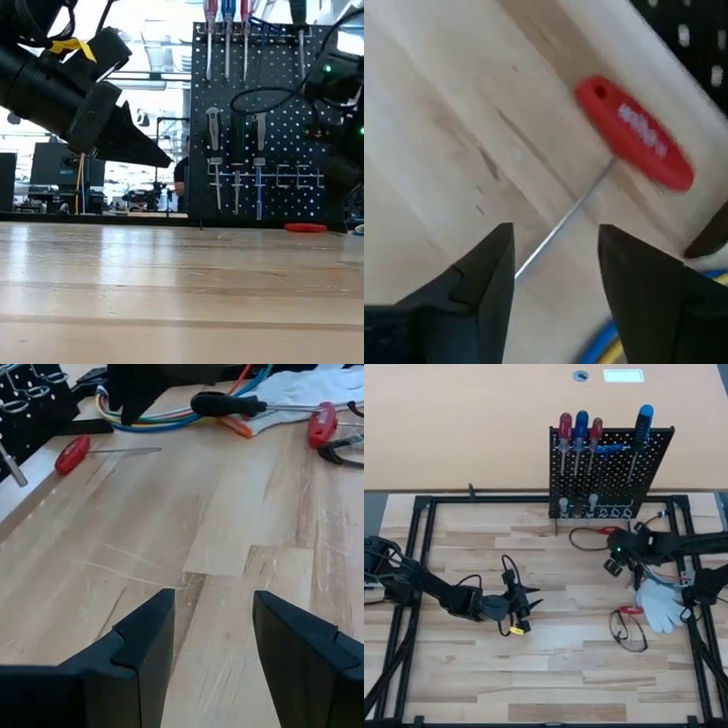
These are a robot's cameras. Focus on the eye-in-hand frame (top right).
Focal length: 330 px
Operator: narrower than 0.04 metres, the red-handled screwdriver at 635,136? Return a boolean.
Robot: true
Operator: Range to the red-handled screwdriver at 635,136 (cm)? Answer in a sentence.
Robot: Relative to the camera, the red-handled screwdriver at 635,136 sits at a depth of 15.5 centimetres.
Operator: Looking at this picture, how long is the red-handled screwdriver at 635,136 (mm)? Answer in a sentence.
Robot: The span of the red-handled screwdriver at 635,136 along its longest direction is 77 millimetres.
